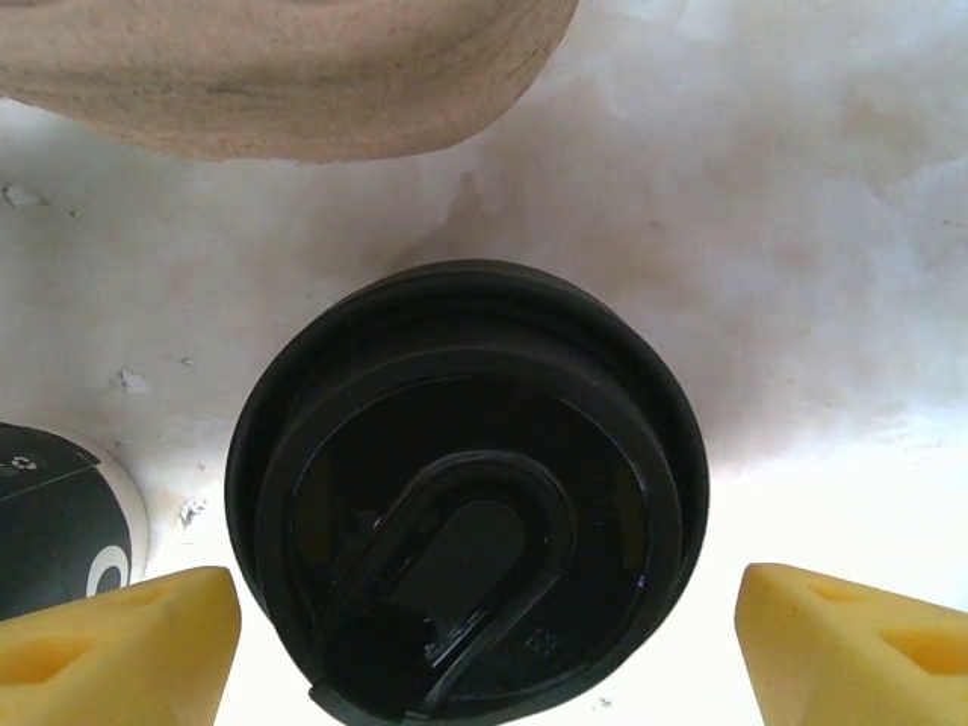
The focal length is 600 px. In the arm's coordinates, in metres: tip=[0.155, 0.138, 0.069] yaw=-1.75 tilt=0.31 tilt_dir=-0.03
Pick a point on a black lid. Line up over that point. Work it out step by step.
Black lid: pixel (471, 490)
Spot straight below the gripper: (489, 581)
Gap right in the picture ≈ -0.003 m
Gap up in the picture ≈ 0.016 m
Picture right, in the arm's axes = (cos(yaw), sin(yaw)) = (cos(-1.75), sin(-1.75)) = (-0.178, -0.984)
Picture up, in the arm's axes = (-sin(yaw), cos(yaw)) = (0.984, -0.178)
Move = gap right × picture right + gap up × picture up = -0.003 × (-0.178, -0.984) + 0.016 × (0.984, -0.178) = (0.016, 0.000) m
New position = tip + move = (0.155, 0.138) + (0.016, 0.000) = (0.171, 0.138) m
Length of the move = √(0.016² + 0.000²) = 0.016 m
Lined up before moving (within 0.02 m)? 0.016 < 0.02, so yes
